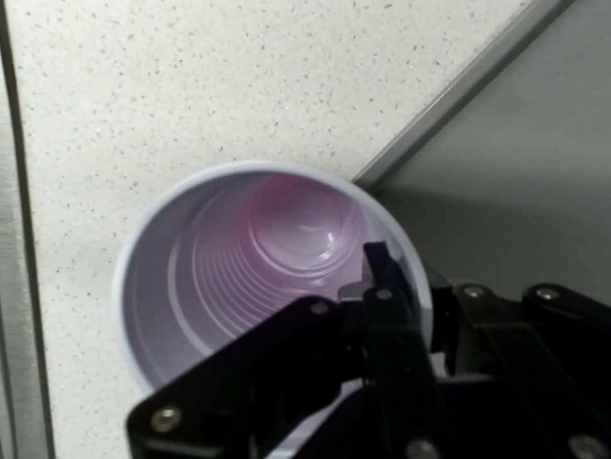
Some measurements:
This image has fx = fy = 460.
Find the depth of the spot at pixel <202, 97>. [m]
0.295 m
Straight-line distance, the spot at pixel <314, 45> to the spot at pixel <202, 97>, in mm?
77 mm
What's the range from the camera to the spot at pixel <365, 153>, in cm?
30.4 cm
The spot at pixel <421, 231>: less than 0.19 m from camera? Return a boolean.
false
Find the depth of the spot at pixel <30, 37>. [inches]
11.3 in
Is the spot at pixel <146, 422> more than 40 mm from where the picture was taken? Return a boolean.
true
